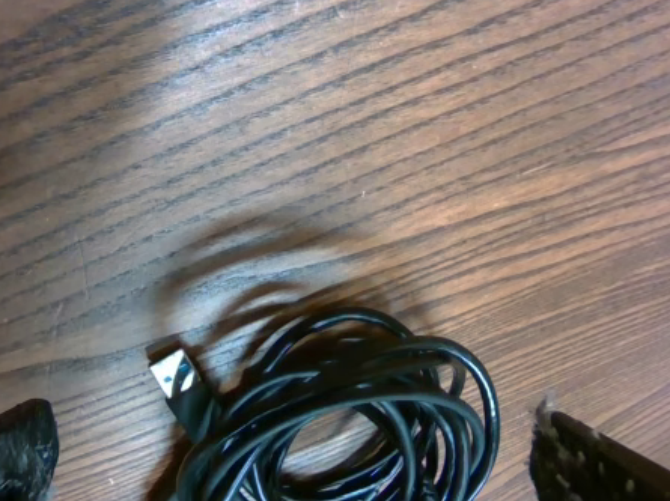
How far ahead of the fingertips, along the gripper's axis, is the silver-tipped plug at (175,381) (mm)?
49
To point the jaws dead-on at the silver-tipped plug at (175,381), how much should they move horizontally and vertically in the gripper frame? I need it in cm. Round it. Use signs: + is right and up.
[-4, -3]
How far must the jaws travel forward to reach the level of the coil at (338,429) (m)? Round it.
0.08
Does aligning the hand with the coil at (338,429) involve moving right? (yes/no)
Yes
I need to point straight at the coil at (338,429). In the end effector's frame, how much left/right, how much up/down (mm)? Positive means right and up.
[16, -79]
